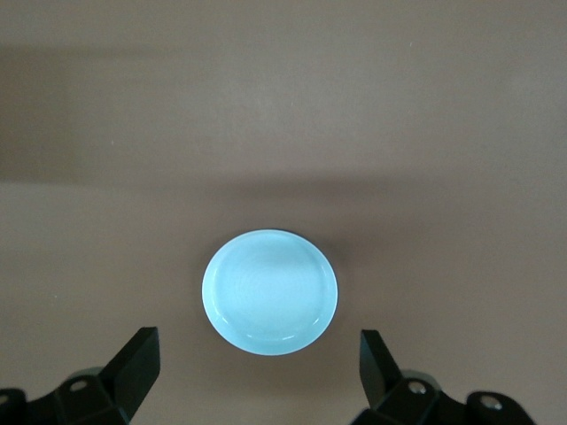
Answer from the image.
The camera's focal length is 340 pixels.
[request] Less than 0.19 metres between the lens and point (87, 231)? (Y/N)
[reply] N
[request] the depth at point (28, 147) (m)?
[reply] 0.450 metres
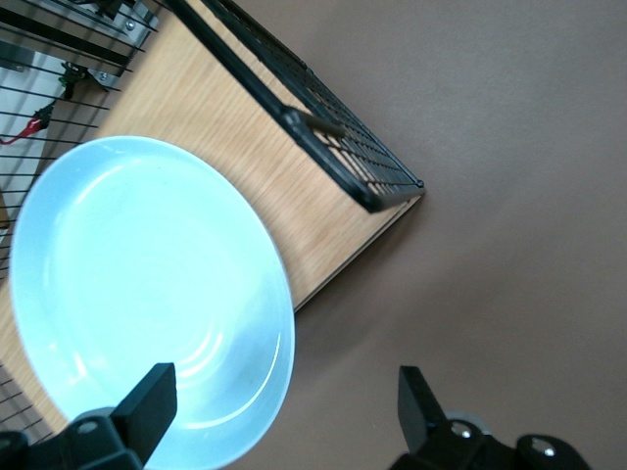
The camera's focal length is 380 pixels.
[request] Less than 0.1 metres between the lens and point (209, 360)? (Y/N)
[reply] N
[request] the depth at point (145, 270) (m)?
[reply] 0.222 metres
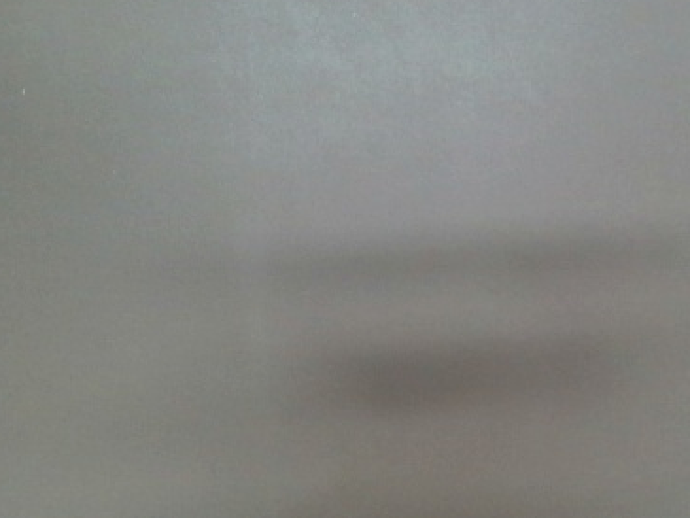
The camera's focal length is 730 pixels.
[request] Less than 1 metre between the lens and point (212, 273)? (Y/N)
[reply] Y
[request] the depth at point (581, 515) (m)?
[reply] 0.548 metres
